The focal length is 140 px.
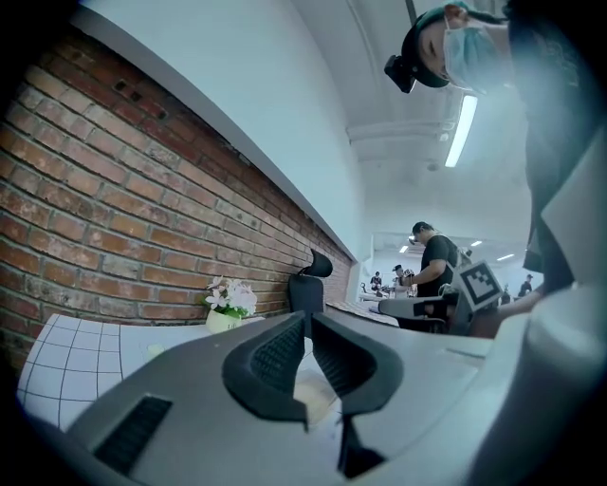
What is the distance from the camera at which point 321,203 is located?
97.1 centimetres

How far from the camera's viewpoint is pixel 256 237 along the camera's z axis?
67.7cm

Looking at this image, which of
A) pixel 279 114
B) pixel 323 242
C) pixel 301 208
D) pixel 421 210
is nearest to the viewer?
pixel 279 114

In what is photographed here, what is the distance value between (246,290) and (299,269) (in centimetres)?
60.0

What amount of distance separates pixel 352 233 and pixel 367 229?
1.164 m

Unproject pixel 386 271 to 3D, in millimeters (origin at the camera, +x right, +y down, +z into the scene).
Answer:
(3703, 1274, 5976)

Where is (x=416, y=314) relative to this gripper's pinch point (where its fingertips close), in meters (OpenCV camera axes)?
(0.142, 0.043, 0.043)

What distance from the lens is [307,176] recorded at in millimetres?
787

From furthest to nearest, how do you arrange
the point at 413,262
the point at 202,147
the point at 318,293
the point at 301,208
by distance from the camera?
1. the point at 413,262
2. the point at 318,293
3. the point at 301,208
4. the point at 202,147

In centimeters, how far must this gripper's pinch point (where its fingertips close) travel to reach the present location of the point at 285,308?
90.7

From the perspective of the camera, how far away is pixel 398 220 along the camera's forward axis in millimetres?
2635

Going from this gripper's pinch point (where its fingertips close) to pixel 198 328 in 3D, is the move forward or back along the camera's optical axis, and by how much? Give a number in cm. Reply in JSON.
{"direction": "forward", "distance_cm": 27.2}

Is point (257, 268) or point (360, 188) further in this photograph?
point (360, 188)

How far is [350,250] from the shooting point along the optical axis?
194.4 centimetres

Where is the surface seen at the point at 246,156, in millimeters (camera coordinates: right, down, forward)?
(-244, -360, 515)

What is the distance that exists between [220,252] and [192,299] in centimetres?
20.7

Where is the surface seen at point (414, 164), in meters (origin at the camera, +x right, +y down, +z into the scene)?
(1.950, -1.398, 1.996)

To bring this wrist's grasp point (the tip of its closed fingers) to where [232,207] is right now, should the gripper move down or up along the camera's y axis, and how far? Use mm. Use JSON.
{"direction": "up", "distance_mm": 202}

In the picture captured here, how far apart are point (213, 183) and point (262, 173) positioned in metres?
0.271

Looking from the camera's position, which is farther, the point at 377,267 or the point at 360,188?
the point at 377,267

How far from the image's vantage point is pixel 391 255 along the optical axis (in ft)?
20.039

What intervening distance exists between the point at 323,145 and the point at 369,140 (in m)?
1.112

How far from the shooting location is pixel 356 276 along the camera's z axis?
2700 millimetres

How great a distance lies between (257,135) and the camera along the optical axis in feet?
1.458

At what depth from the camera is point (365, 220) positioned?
2967mm

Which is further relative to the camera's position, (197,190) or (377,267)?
(377,267)

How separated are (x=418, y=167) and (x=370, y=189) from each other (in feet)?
3.840
